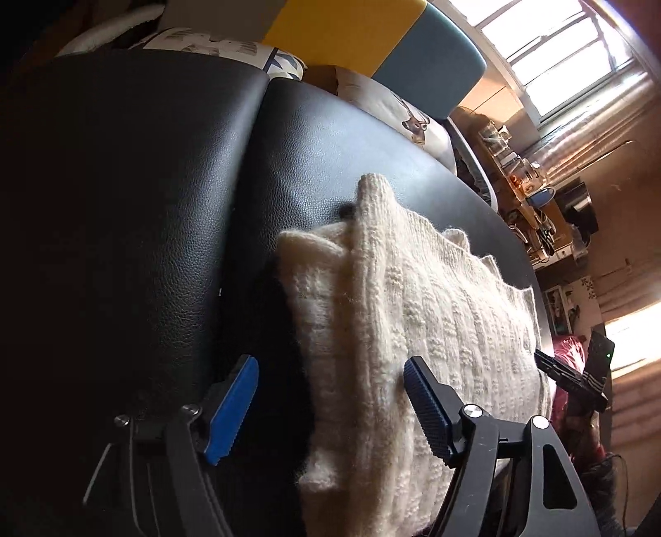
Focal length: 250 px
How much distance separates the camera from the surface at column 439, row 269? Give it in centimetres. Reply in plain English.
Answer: Approximately 19.9 cm.
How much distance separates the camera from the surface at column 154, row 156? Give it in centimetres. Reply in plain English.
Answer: Approximately 13.5 cm.
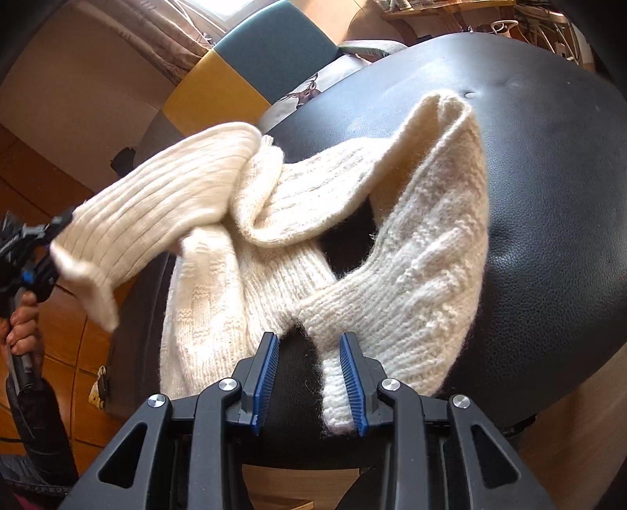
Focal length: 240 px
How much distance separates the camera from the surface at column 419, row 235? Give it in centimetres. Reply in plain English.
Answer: Approximately 10.3 cm.
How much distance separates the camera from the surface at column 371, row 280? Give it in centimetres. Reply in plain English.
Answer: Approximately 12.3 cm.
